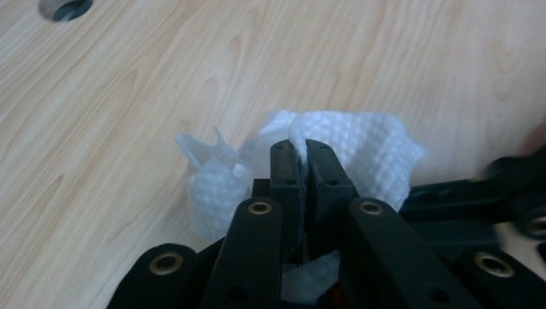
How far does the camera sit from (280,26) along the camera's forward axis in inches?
9.86

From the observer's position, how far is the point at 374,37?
0.808 ft

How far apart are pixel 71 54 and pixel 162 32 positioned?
3.12 inches

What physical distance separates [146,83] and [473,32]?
0.29 m

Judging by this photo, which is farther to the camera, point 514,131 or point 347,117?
point 514,131

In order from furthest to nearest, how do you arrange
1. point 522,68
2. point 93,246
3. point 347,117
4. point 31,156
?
1. point 522,68
2. point 31,156
3. point 93,246
4. point 347,117

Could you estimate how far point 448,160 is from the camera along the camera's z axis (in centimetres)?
20.5

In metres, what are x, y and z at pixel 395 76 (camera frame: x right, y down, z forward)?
(0.102, -0.065, 0.232)

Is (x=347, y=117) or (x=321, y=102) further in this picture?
(x=321, y=102)

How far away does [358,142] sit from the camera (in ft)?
0.39

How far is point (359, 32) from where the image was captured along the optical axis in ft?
0.81

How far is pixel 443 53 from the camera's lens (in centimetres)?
24.1

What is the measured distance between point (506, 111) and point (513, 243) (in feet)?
0.34

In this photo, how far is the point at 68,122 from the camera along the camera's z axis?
21.4 cm

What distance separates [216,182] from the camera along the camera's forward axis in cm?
13.1

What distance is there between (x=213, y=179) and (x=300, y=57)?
0.15 metres

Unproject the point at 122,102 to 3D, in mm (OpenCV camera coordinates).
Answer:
(-119, -42, 221)
